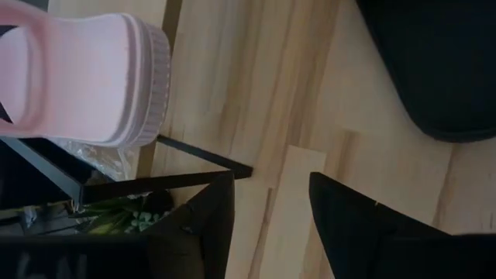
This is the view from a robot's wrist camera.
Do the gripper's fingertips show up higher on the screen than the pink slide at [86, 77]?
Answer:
No
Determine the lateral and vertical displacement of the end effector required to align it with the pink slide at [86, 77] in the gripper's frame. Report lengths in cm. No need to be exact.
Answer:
Left 11 cm, up 4 cm
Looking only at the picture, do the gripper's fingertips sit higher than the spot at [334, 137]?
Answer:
No
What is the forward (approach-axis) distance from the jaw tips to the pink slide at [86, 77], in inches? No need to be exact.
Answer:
About 2 in
